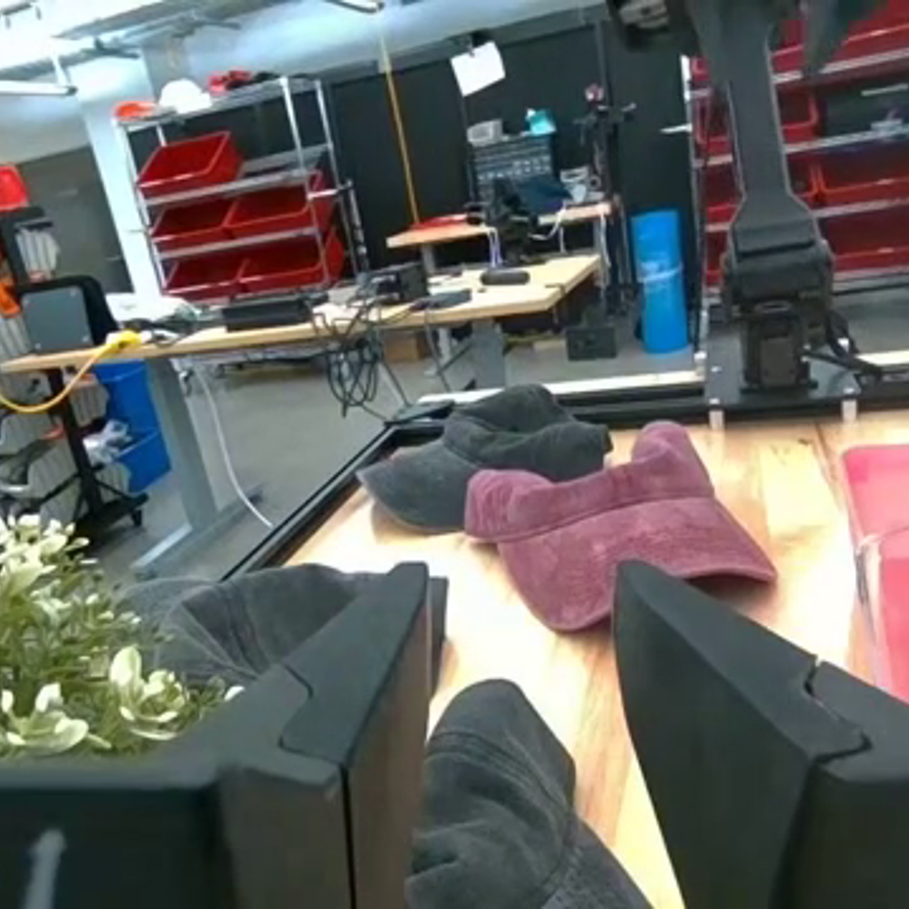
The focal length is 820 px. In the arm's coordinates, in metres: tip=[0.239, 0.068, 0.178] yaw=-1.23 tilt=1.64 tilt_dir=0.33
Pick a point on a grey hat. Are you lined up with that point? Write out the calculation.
Grey hat: pixel (508, 854)
Going straight down, the gripper lands: below the image
Error right in the image ≈ -0.016 m
Error up in the image ≈ 0.122 m
Image right, in the arm's axes = (cos(yaw), sin(yaw)) = (cos(-1.23), sin(-1.23)) = (0.334, -0.942)
Image up, in the arm's axes = (-sin(yaw), cos(yaw)) = (0.942, 0.334)
Move = error right * image right + error up * image up = -0.016 * (0.334, -0.942) + 0.122 * (0.942, 0.334) = (0.110, 0.056) m
Goal = tip + move = (0.239, 0.068) + (0.110, 0.056) = (0.349, 0.124) m
Length of the move = sqrt(0.110^2 + 0.056^2) = 0.123 m
Lined up (within 0.02 m)? 0.123 >= 0.02, so no
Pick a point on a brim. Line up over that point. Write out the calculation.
Brim: pixel (677, 534)
Going straight down, the gripper lands: below the image
Error right in the image ≈ 0.094 m
Error up in the image ≈ 0.327 m
Image right, in the arm's axes = (cos(yaw), sin(yaw)) = (cos(-1.23), sin(-1.23)) = (0.334, -0.942)
Image up, in the arm's axes = (-sin(yaw), cos(yaw)) = (0.942, 0.334)
Move = error right * image right + error up * image up = 0.094 * (0.334, -0.942) + 0.327 * (0.942, 0.334) = (0.339, 0.021) m
Goal = tip + move = (0.239, 0.068) + (0.339, 0.021) = (0.578, 0.089) m
Length of the move = sqrt(0.339^2 + 0.021^2) = 0.340 m
Lined up to begin with (within 0.02 m)? 0.340 >= 0.02, so no
